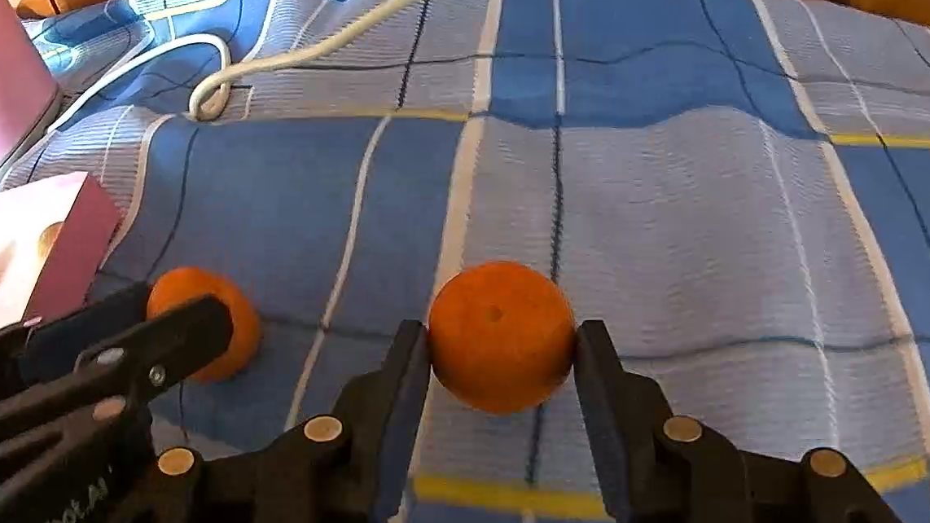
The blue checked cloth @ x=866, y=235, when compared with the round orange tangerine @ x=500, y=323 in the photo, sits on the right.
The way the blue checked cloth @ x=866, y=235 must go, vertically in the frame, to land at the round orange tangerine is down.
